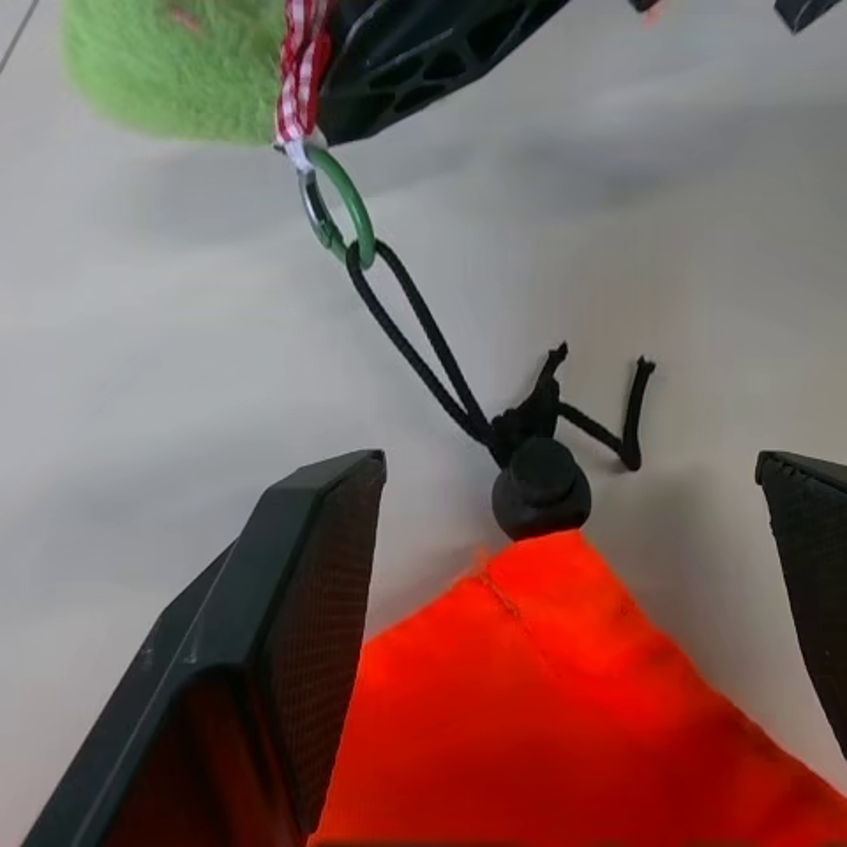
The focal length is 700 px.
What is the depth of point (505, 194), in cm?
18.1
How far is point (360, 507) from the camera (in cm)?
8.9
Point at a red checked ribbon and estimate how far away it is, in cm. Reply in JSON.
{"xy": [306, 48], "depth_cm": 11.0}
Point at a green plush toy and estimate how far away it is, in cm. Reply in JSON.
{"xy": [177, 69], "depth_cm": 11.0}
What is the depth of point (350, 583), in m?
0.083
